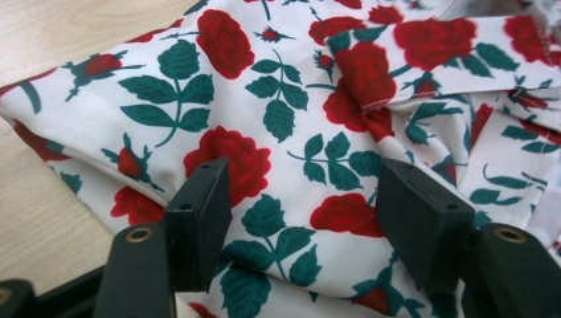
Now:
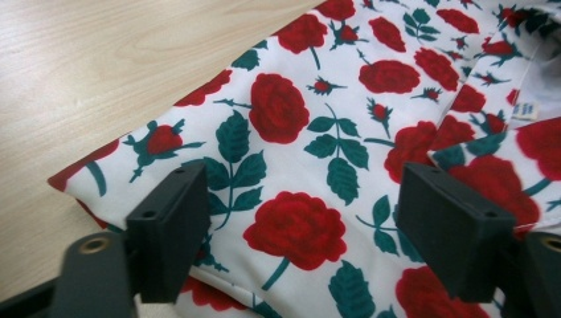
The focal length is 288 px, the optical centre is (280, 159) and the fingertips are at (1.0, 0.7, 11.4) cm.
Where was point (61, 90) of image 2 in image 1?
[11, 56]
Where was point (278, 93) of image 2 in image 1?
[225, 30]
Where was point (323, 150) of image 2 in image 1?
[264, 91]
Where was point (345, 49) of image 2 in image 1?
[298, 6]
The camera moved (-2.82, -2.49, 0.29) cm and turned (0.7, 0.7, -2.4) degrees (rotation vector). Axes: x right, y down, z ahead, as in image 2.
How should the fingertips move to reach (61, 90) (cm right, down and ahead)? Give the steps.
In image 1: (11, 56)
Lens distortion: small
Without the rotation = (11, 56) rotated by (-0.7, -0.7, 2.4) degrees = (10, 47)
Shift in x = 10 − 61 = -51 px
Pixels from centre = 10 − 280 = -270 px
Depth = (focal length × move right − pixels from centre × move ahead) ÷ shift = (288 × (-2.82) − (-270) × 0.29) ÷ (-51) = (-812.16 − (-78.3)) ÷ (-51) = -733.86 ÷ (-51) = 14.4 cm
Right of the camera ≈ -11.1 cm
Down from the camera ≈ -3.5 cm
From the fingertips = (right, down, depth) − fingertips = (-11.1, -3.5, 14.4) − (1.0, 0.7, 11.4) = (-12.1, -4.2, 3.0) cm
Between the fingers? no
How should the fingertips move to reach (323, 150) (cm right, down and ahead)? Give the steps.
In image 1: (264, 91)
Lens distortion: small
Without the rotation = (264, 91) rotated by (-0.7, -0.7, 2.4) degrees = (263, 94)
Shift in x = 263 − 323 = -60 px
Pixels from centre = 263 − 280 = -17 px
Depth = (focal length × move right − pixels from centre × move ahead) ÷ shift = (288 × (-2.82) − (-17) × 0.29) ÷ (-60) = (-812.16 − (-4.93)) ÷ (-60) = -807.23 ÷ (-60) = 13.5 cm
Right of the camera = (x − centre x) × depth ÷ focal length = (323 − 280) × 13.5 ÷ 288 = 2.0 cm
Down from the camera = (y − centre y) × depth ÷ focal length = (150 − 159) × 13.5 ÷ 288 = -0.4 cm
From the fingertips = (right, down, depth) − fingertips = (2.0, -0.4, 13.5) − (1.0, 0.7, 11.4) = (1.0, -1.1, 2.1) cm
Between the fingers? no
